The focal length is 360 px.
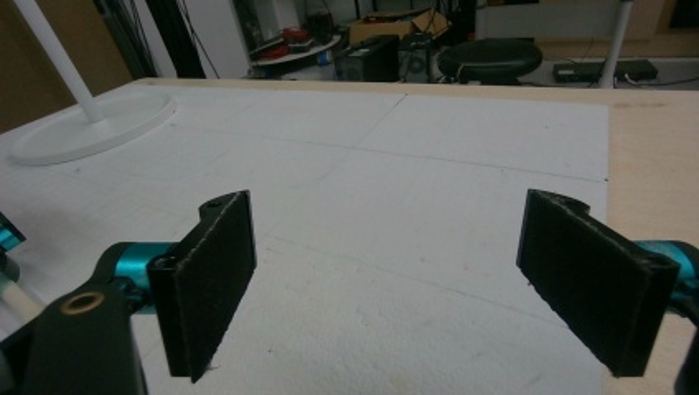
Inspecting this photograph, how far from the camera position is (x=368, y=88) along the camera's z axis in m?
0.46

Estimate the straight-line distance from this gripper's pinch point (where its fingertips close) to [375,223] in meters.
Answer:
0.13

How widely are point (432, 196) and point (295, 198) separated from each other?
10.4 centimetres

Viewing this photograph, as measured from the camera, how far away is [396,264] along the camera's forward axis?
0.21m

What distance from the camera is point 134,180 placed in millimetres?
354

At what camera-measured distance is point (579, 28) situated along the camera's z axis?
158.7 cm

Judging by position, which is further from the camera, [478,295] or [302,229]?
[302,229]

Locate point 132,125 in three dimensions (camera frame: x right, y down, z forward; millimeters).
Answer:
(-278, -92, 458)

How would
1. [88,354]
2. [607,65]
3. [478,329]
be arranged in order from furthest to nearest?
[607,65] > [478,329] > [88,354]

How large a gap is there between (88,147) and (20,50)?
1554mm

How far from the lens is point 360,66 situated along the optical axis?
167.8 centimetres

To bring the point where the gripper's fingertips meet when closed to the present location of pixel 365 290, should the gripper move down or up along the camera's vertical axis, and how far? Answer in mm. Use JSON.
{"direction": "down", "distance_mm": 45}

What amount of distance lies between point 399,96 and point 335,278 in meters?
0.27

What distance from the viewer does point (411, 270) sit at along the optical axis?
0.20 metres

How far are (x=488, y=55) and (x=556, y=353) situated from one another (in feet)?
3.81

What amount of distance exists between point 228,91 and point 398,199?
399mm

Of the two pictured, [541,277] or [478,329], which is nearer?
[541,277]

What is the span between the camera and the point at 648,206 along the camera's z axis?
21.6 cm

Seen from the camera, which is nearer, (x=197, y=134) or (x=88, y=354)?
(x=88, y=354)

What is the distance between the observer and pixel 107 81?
1778mm

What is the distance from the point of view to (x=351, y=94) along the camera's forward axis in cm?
44.3

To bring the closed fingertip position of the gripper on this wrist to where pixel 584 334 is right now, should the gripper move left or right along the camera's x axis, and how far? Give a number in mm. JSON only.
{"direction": "right", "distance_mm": 42}

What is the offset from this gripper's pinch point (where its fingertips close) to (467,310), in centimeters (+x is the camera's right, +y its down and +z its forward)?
(5.0, 5.0, 6.4)

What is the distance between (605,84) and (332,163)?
1.83 meters

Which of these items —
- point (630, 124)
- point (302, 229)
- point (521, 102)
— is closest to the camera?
point (302, 229)

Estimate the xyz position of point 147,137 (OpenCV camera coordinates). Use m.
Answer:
(-0.251, -0.074, 0.444)

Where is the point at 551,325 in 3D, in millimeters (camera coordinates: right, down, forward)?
(92, 59, 163)
